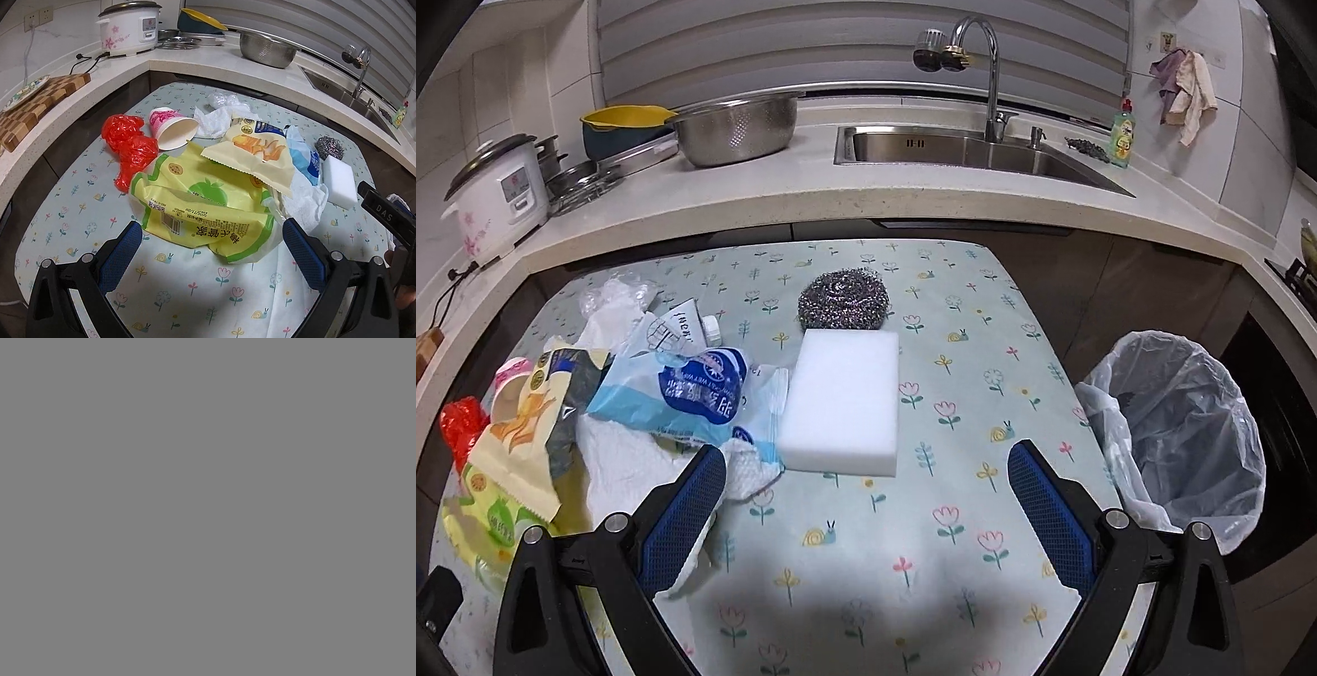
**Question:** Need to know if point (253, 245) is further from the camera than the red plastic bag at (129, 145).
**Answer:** nope

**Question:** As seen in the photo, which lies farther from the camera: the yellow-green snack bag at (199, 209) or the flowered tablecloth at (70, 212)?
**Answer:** the flowered tablecloth

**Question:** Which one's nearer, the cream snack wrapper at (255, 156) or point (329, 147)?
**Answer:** the cream snack wrapper at (255, 156)

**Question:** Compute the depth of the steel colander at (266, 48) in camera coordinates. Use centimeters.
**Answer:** 49.4 cm

